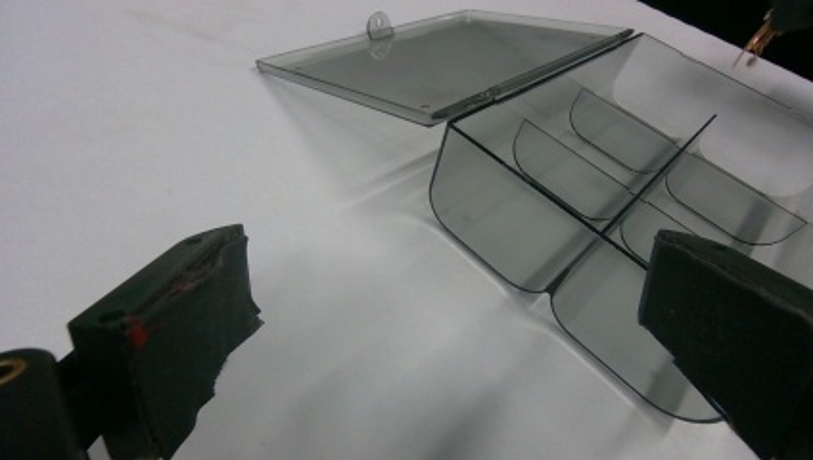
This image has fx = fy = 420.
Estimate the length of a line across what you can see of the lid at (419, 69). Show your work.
Real size ≈ 14.9 cm
Edges: (271, 72), (570, 66)
Apparent size = √((570 − 271)² + (72 − 66)²) = 299 px
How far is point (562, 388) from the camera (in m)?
0.137
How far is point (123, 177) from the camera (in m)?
0.159
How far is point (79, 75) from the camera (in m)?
0.192
